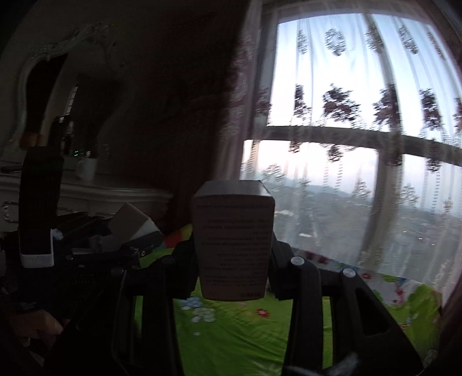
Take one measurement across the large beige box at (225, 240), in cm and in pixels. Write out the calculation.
Physical span ~ 3.8 cm
Opposite edges: (194, 240), (271, 240)
Span in the image = 271 - 194 = 77 px
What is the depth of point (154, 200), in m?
0.679
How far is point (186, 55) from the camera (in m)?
0.867
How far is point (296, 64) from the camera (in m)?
0.749
